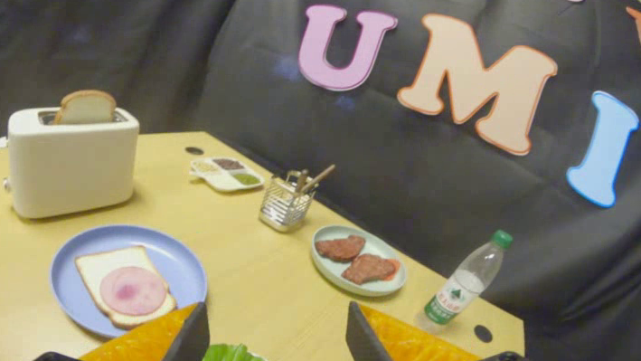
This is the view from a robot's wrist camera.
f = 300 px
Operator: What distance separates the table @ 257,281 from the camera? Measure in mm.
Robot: Maybe 440 mm.
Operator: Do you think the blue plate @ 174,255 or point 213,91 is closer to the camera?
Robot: The blue plate @ 174,255 sits closer.
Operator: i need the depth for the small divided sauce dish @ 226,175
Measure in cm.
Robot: Close to 72.6 cm.
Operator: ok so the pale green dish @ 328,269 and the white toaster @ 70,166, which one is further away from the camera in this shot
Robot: The pale green dish is the farther one.
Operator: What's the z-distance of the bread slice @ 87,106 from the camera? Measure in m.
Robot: Looks like 0.332 m.
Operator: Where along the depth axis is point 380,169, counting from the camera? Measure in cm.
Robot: Roughly 80.9 cm from the viewpoint.
